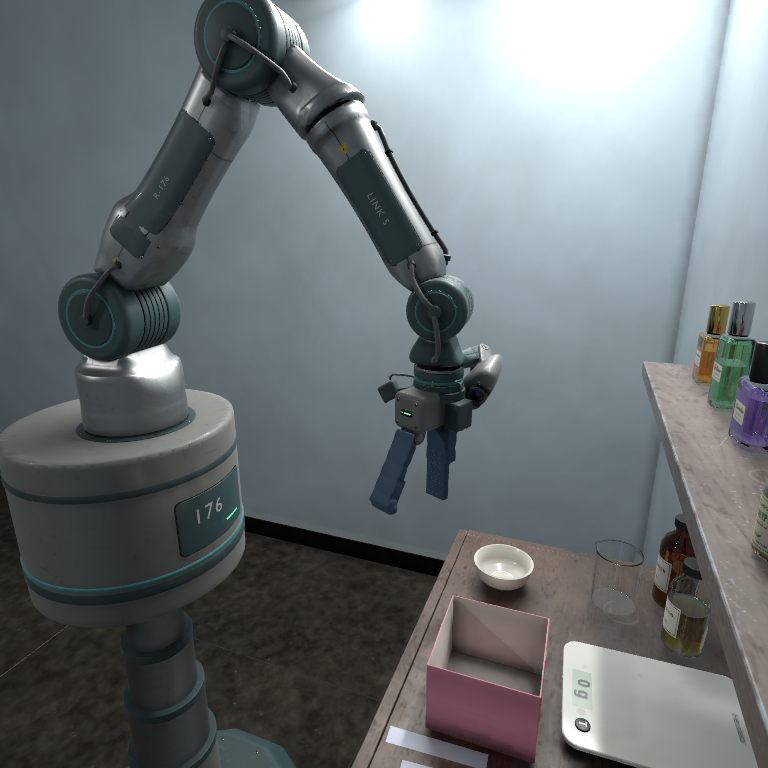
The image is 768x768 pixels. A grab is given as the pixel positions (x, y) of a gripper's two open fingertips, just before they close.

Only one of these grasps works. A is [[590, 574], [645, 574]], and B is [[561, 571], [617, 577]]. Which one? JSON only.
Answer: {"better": "A", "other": "finger_hits_object"}

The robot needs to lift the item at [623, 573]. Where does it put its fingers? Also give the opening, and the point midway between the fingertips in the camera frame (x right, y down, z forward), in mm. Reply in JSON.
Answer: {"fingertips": [[587, 570], [648, 584]], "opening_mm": 87, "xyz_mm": [365, 303, 823]}

